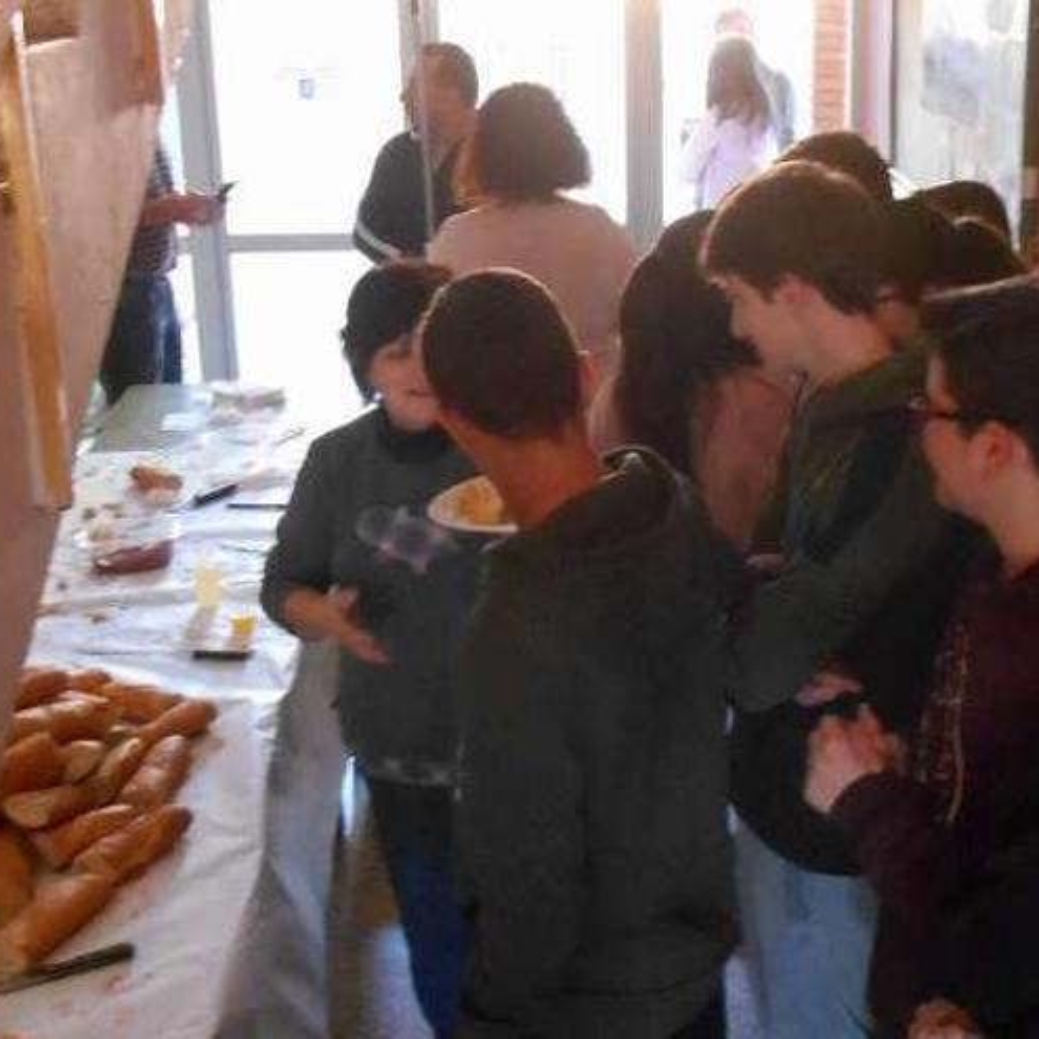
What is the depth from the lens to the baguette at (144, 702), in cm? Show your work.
Edge pixels: (96, 692), (179, 702)
Actual size across the view ~ 11.3 cm
Size in the image = sqrt((179 - 96)**2 + (702 - 692)**2) = 84 px
Focal length ~ 1780 px
Depth = focal length * actual size / size in the image = 1780 * 11.3 / 84 = 239.5 cm
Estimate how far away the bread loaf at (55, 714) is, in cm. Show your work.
Edge pixels: (10, 727), (114, 711)
Actual size across the view ~ 13.5 cm
Size in the image = sqrt((114 - 10)**2 + (727 - 711)**2) = 105 px
Depth = focal length * actual size / size in the image = 1780 * 13.5 / 105 = 228.9 cm
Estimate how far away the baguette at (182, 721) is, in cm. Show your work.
Edge pixels: (150, 744), (213, 702)
Actual size across the view ~ 10.3 cm
Size in the image = sqrt((213 - 150)**2 + (744 - 702)**2) = 76 px
Depth = focal length * actual size / size in the image = 1780 * 10.3 / 76 = 241.2 cm
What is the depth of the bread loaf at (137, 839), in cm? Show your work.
Edge pixels: (74, 875), (180, 805)
Actual size across the view ~ 14.8 cm
Size in the image = sqrt((180 - 74)**2 + (875 - 805)**2) = 127 px
Depth = focal length * actual size / size in the image = 1780 * 14.8 / 127 = 207.4 cm
